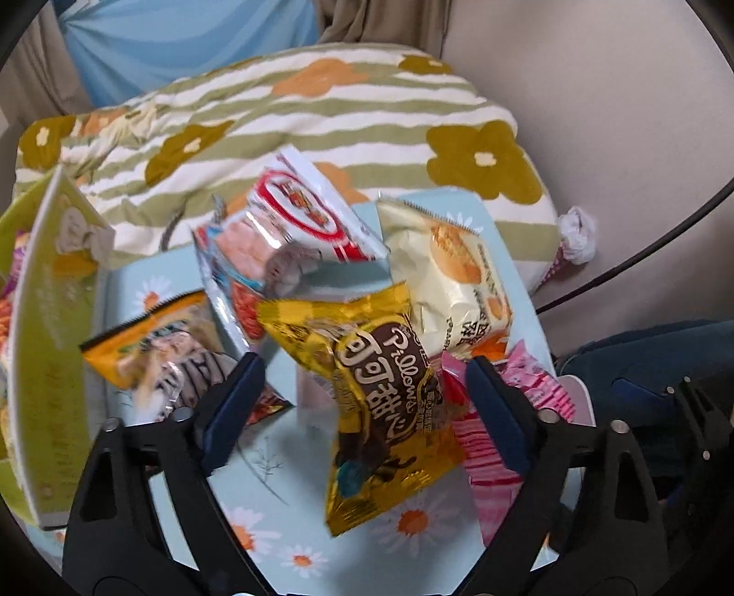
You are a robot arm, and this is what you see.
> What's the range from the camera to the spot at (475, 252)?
I'd estimate 178 mm.
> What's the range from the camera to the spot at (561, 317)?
I'd estimate 771 mm.
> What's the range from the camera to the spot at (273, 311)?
I'd estimate 127 mm.
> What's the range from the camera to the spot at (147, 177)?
I'd estimate 510 mm.
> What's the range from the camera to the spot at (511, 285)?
I'd estimate 225 mm.
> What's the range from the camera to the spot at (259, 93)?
I'd estimate 655 mm.
